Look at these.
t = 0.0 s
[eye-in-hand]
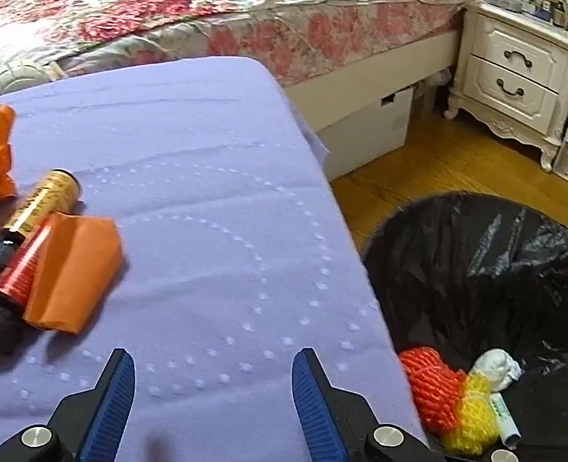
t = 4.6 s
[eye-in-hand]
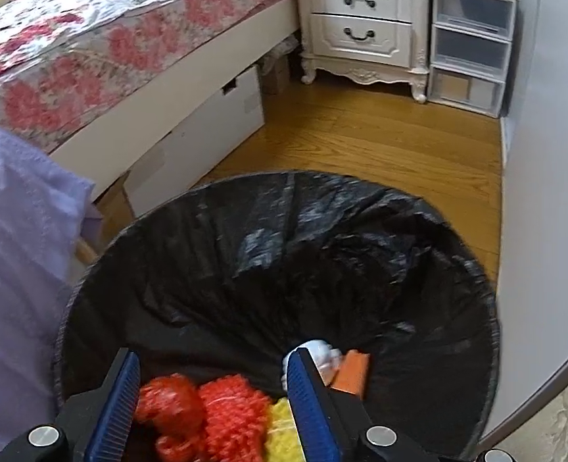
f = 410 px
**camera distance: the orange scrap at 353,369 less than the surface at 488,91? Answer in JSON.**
{"result": true}

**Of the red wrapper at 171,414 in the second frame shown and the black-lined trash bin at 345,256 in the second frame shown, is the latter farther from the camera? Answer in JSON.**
{"result": true}

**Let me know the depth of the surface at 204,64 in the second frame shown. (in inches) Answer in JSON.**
{"result_in": 42.6}

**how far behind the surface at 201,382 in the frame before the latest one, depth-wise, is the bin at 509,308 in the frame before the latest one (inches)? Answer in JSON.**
{"result_in": 8.0}

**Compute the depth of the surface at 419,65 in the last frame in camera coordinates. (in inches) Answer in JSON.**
{"result_in": 57.8}

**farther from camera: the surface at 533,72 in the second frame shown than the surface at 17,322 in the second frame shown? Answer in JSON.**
{"result": true}

